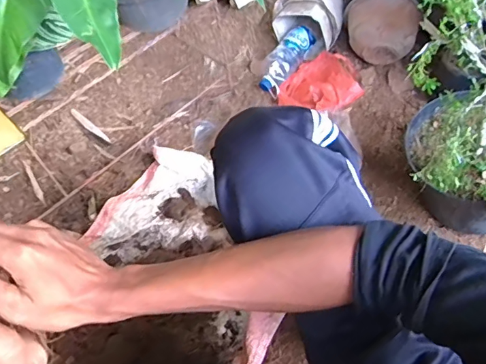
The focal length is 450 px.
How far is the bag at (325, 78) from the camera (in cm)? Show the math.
Edge pixels: (277, 92), (364, 92)
Real span ~ 23.2 cm
Span in the image = 364 - 277 = 87 px
Distance = focal length * real span / span in the image = 450 * 23.2 / 87 = 120.0 cm
